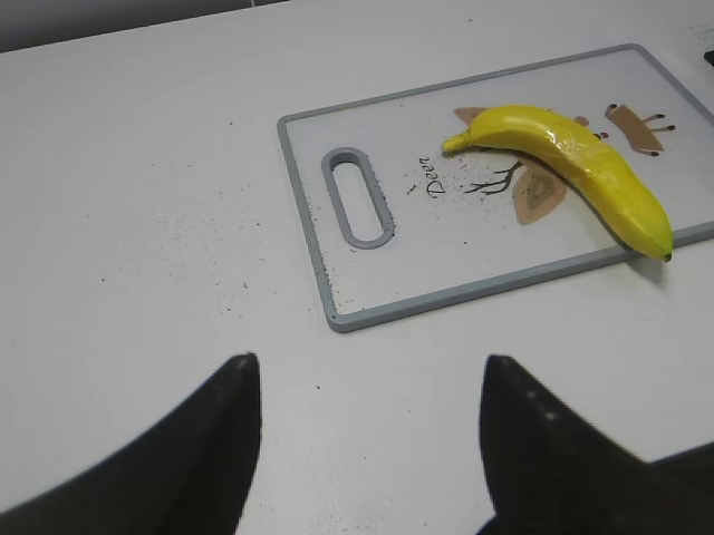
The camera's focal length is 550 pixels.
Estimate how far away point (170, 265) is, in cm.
40.5
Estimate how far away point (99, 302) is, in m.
0.389
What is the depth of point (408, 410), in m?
0.335
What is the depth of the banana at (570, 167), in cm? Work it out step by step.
True span ≈ 16.1 cm
Edges: (474, 118), (667, 217)
Span in pixels = sqrt((667 - 474)^2 + (217 - 118)^2) = 217 px
Distance from the camera = focal length * true span / span in pixels = 550 * 16.1 / 217 = 40.8 cm
